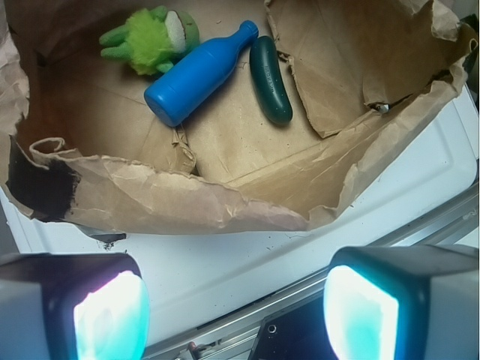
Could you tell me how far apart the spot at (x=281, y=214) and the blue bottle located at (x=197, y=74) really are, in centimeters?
~13.9 centimeters.

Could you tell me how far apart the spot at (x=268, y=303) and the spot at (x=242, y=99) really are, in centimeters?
~17.0 centimeters.

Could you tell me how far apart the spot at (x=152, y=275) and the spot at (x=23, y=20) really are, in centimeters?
~21.0 centimeters.

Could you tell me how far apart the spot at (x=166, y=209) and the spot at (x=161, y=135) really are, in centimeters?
~12.6 centimeters.

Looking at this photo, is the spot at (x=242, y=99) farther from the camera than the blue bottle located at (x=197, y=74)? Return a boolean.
True

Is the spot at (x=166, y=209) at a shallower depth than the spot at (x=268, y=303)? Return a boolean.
True

